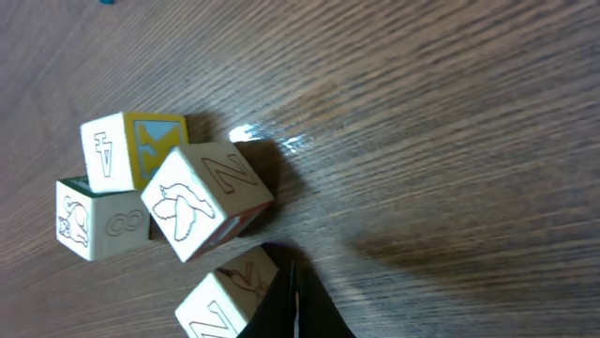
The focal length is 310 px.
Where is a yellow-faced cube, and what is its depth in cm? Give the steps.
Pixel: (118, 149)
Edge pixels: (132, 112), (137, 190)
Span in the image = √((137 − 132)² + (190 − 112)²) = 78 px
Real span ≈ 2.9 cm
Distance = focal length × real span ÷ span in the image = 310 × 2.9 ÷ 78 = 11.5 cm
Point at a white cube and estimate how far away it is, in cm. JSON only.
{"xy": [94, 221], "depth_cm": 13.0}
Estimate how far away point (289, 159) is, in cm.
11.5
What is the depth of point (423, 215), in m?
0.095
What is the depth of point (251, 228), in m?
0.127
